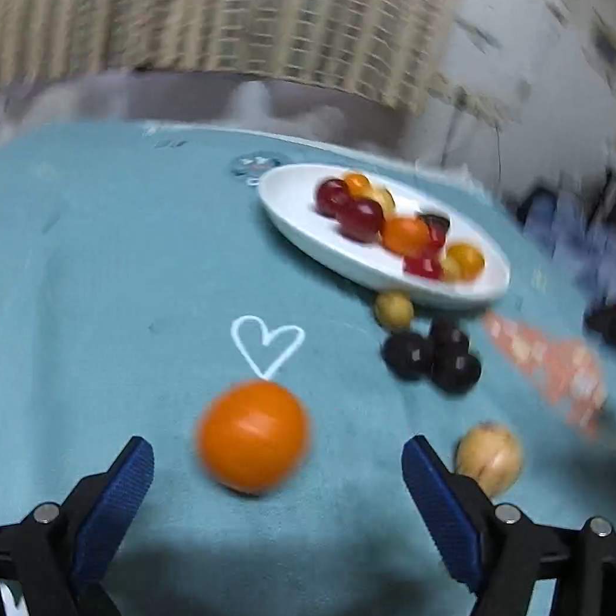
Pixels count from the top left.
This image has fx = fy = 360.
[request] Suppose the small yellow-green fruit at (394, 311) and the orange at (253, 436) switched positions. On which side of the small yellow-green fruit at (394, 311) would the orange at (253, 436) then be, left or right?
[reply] Right
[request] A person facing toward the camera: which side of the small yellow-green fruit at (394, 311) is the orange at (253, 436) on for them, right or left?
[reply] Right
